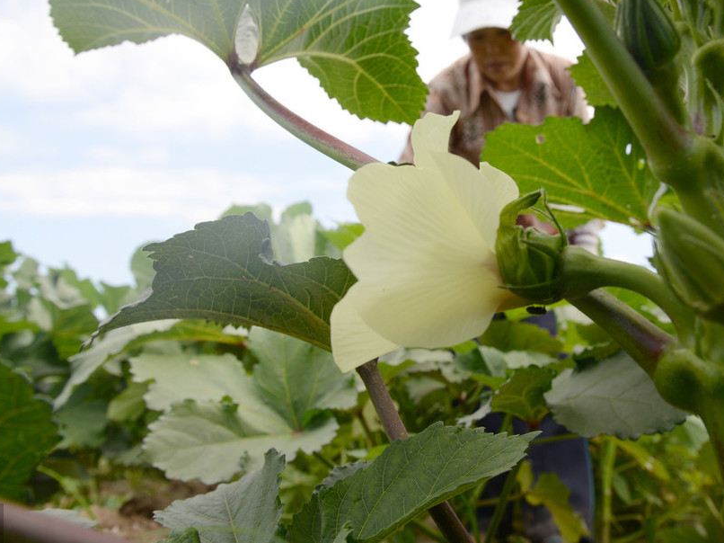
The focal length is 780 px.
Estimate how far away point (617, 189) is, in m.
0.50
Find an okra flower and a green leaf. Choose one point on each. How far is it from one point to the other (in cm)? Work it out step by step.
Okra flower: at (423, 251), depth ≈ 24.2 cm
Green leaf: at (238, 282), depth ≈ 33.6 cm
Offset across the image ≈ 8.5 cm
Depth offset = 33.6 − 24.2 = 9.4 cm
Distance = √(offset across the image² + depth offset²) = √(8.5² + 9.4²) = 12.7 cm
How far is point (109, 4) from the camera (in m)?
0.44
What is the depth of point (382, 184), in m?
0.24
